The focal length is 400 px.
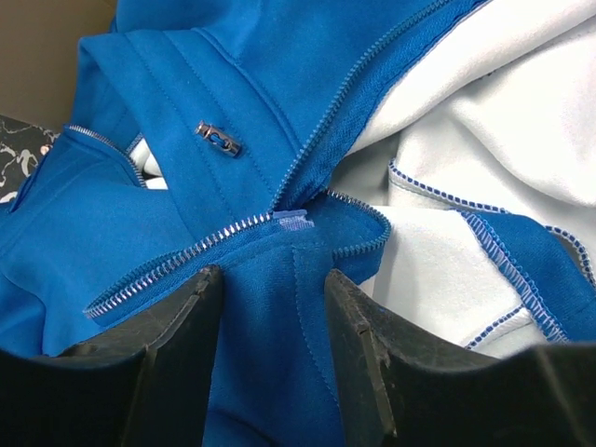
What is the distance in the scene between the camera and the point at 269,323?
0.445 ft

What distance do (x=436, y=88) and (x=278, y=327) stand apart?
119mm

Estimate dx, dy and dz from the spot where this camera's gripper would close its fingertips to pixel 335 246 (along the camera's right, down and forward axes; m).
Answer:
(0.026, -0.010, 0.023)

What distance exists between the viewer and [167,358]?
0.073 meters

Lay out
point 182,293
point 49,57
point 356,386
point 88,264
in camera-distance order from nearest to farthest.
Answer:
1. point 356,386
2. point 182,293
3. point 88,264
4. point 49,57

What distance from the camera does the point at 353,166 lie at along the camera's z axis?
204 millimetres

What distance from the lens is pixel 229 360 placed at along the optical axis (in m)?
0.136

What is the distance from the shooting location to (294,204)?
177 mm

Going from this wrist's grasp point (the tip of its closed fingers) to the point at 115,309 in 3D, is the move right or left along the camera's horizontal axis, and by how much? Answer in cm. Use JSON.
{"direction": "left", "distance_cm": 5.9}

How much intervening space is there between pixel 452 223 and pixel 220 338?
104 millimetres

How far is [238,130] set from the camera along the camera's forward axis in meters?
0.211

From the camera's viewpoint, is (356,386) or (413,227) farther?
(413,227)

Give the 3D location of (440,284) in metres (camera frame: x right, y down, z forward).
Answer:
(0.060, 0.026, 0.172)

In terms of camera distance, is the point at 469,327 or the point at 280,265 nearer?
the point at 280,265

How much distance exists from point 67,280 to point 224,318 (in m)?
0.149

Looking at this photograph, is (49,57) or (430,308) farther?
(49,57)

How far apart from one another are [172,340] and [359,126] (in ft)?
0.416

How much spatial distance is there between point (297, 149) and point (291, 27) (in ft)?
0.218

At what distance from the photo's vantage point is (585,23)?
0.167 metres

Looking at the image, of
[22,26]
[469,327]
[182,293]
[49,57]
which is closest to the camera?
[182,293]

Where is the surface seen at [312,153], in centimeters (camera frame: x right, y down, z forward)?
(0.6, -3.0, 17.2)

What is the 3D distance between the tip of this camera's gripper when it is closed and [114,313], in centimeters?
6.2

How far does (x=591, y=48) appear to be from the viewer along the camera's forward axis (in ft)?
0.537

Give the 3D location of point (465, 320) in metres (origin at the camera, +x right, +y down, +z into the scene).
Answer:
(0.069, 0.040, 0.169)

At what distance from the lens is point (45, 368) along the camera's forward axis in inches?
1.56

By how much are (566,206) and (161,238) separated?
7.53 inches

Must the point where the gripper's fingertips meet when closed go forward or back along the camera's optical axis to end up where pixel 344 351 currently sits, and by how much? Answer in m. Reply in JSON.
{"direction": "back", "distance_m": 0.047}
